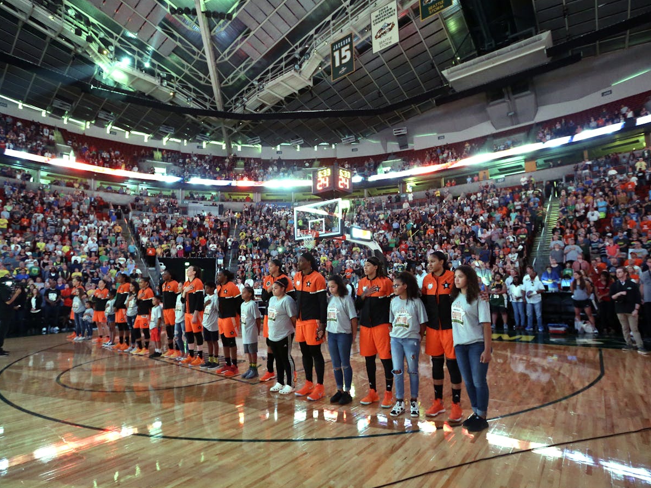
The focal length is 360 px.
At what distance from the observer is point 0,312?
823 centimetres

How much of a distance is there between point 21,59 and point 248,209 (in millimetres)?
15177

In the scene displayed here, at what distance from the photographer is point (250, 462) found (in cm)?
306

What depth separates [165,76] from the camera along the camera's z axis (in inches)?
912

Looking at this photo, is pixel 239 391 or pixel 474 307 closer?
pixel 474 307

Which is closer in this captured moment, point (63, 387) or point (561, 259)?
point (63, 387)

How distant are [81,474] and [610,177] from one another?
64.3 feet

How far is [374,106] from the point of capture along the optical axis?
26717 mm

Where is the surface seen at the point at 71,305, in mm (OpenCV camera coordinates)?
(-9294, 2258, 13078)

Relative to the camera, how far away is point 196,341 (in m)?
7.44

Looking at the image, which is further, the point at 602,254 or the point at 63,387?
the point at 602,254

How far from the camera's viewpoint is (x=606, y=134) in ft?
66.4

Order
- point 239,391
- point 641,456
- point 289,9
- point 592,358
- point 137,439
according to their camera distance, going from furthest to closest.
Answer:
point 289,9 → point 592,358 → point 239,391 → point 137,439 → point 641,456

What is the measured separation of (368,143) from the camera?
1252 inches

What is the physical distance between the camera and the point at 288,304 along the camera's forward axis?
17.6 feet

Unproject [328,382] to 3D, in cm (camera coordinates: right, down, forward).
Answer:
(5, 224, 574)

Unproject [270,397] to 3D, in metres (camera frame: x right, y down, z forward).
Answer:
(-0.78, 2.16, 5.00)

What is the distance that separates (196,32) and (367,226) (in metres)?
14.8

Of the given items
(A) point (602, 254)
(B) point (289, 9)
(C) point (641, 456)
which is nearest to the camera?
(C) point (641, 456)

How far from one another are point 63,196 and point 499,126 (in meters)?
28.5

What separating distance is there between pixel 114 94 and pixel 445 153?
901 inches

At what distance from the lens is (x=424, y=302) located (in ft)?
14.1

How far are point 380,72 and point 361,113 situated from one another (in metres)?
3.83
